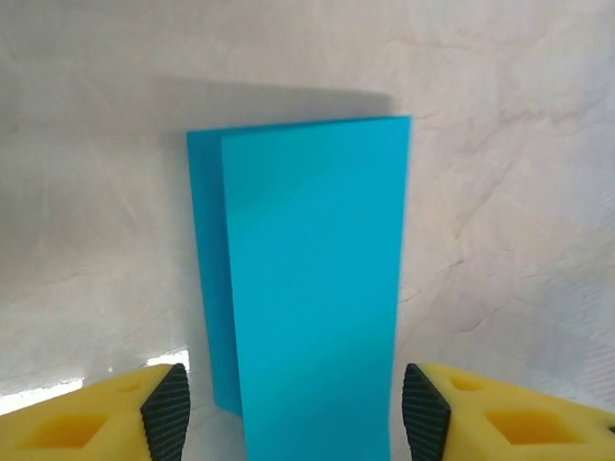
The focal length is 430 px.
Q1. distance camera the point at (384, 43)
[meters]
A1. 0.169 meters

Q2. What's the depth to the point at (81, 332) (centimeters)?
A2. 11.9 centimeters

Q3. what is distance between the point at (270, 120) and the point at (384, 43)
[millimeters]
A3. 62 millimeters

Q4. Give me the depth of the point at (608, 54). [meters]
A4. 0.310 meters

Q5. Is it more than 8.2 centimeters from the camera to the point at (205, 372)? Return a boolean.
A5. true

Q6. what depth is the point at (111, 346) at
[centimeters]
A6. 12.5 centimeters

